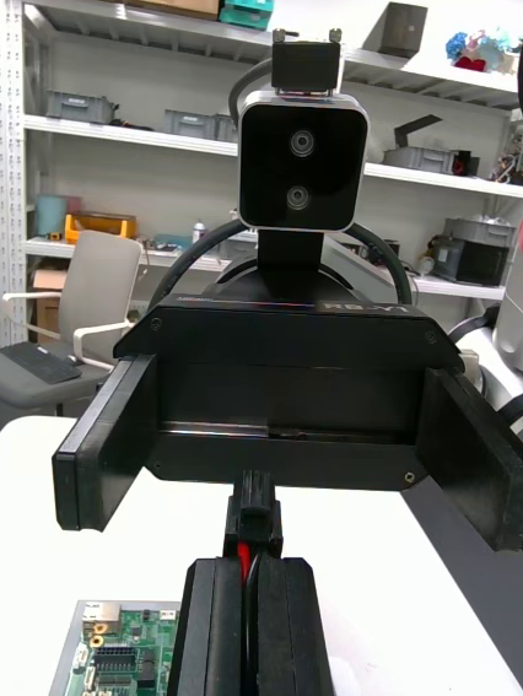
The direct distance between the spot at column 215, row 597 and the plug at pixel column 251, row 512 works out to 2.4 cm.
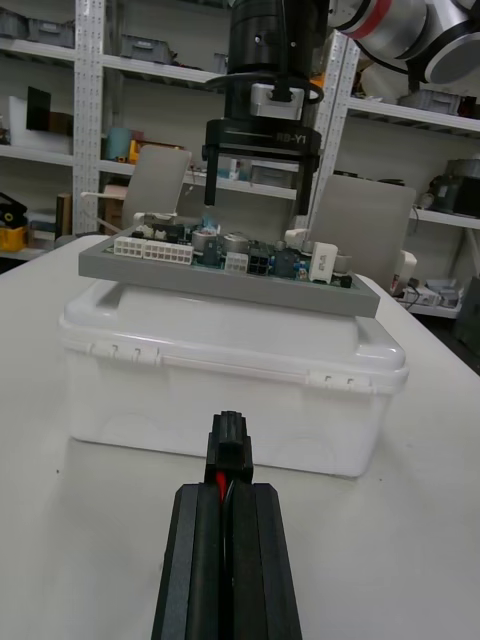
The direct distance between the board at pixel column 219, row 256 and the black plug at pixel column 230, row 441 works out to 18.1 cm.
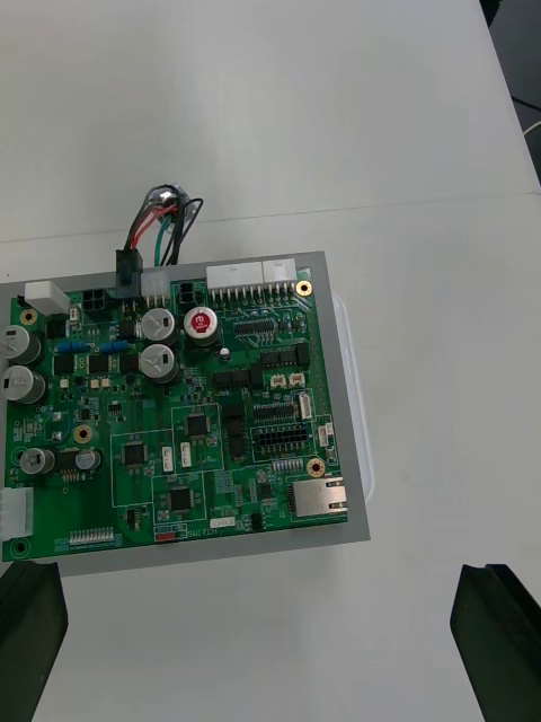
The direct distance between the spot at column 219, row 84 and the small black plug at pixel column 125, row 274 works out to 35.0 cm.
